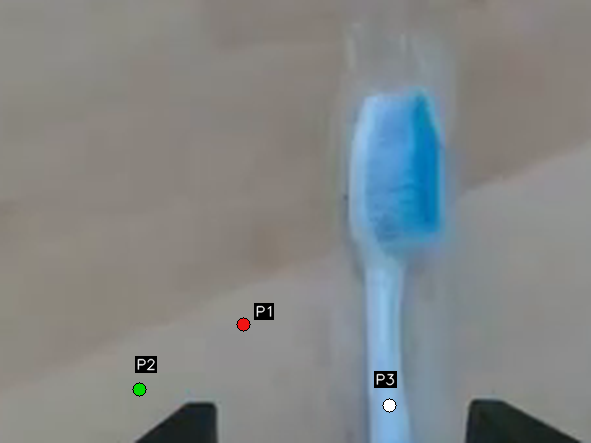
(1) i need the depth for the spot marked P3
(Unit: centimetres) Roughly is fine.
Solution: 15 cm.
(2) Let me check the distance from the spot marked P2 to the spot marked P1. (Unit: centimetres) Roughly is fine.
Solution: 2 cm.
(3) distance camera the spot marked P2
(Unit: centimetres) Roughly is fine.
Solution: 15 cm.
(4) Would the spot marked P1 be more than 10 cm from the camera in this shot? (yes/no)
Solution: Yes.
